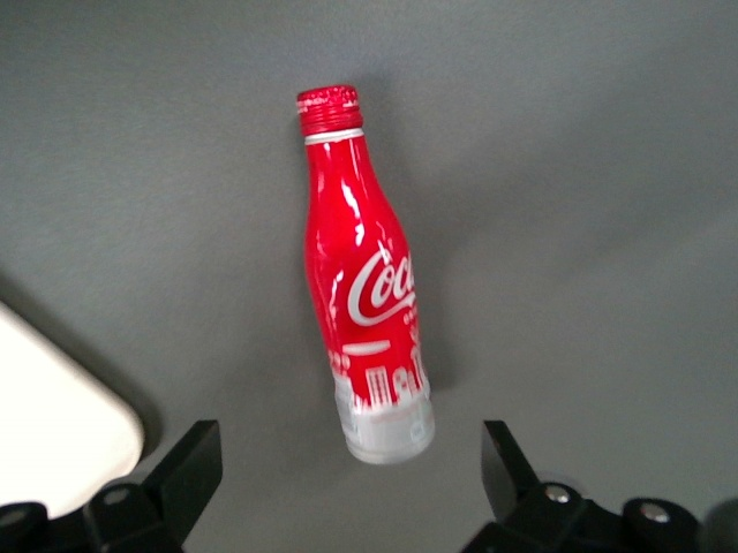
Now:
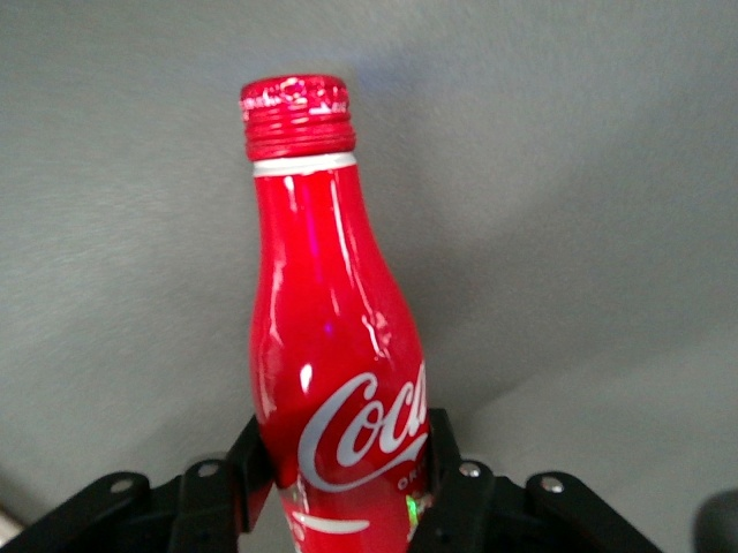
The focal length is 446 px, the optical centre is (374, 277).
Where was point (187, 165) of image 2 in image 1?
[240, 135]
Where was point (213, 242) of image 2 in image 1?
[257, 188]
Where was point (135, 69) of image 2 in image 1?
[207, 72]
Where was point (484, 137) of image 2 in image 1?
[435, 117]
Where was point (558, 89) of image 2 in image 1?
[482, 85]
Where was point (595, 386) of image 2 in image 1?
[513, 286]
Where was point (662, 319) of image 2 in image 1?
[556, 239]
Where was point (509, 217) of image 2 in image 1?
[452, 170]
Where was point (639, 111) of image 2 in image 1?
[534, 99]
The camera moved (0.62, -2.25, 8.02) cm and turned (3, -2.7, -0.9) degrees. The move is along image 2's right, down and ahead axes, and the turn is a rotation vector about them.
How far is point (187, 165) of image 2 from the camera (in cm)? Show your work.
Same point in image 1: (240, 135)
Lens distortion: small
Corrected for the turn = (240, 135) rotated by (-3, 2.7, 0.9) degrees = (266, 160)
Shift in x = 266 - 187 = 79 px
Pixels from centre = 266 - 374 = -108 px
Depth = (focal length * move right - pixels from centre * move ahead) / shift = (446 * 0.62 - (-108) * 8.02) / 79 = (276.52 - (-866.16)) / 79 = 1142.68 / 79 = 14.5 cm
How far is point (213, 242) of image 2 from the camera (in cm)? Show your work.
Same point in image 1: (257, 188)
Lens distortion: small
Corrected for the turn = (257, 188) rotated by (-3, 2.7, 0.9) degrees = (281, 211)
Shift in x = 281 - 213 = 68 px
Pixels from centre = 281 - 374 = -93 px
Depth = (focal length * move right - pixels from centre * move ahead) / shift = (446 * 0.62 - (-93) * 8.02) / 68 = (276.52 - (-745.86)) / 68 = 1022.38 / 68 = 15.0 cm
